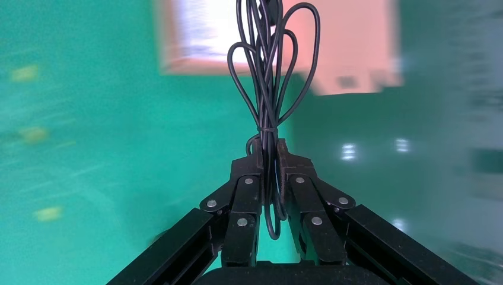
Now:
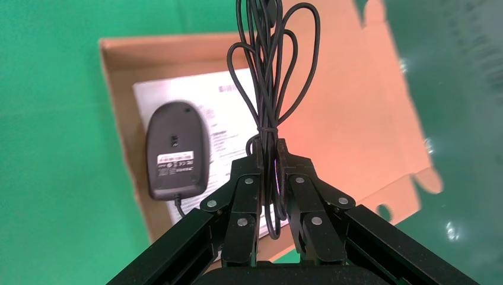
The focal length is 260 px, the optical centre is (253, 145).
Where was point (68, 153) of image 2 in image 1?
out of view
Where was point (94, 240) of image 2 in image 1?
[51, 33]
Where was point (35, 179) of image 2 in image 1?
out of view
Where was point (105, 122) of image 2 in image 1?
out of view
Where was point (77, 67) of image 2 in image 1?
out of view
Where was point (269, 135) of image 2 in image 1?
on the gripper
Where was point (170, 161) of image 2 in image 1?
out of view
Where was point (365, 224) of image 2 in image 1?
on the gripper
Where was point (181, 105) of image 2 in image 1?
out of view
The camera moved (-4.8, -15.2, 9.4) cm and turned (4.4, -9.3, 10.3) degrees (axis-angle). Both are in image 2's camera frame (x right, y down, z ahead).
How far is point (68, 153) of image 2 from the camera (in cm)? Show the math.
Match in image 1: out of view, so can't triangulate
Depth ≈ 24.1 cm
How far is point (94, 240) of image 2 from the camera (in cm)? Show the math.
Match in image 1: (51, 33)
Lens distortion: small
Corrected for the turn = (51, 33) rotated by (-4.4, 9.3, -10.3) degrees = (103, 95)
Parallax in y = 95 − 240 = -145 px
Pixels from centre = 95 − 145 = -50 px
Depth = (focal length × move down − pixels from centre × move ahead) / parallax = (260 × (-15.2) − (-50) × 9.4) / (-145) = (-3952 − (-470)) / (-145) = -3482 / (-145) = 24.0 cm
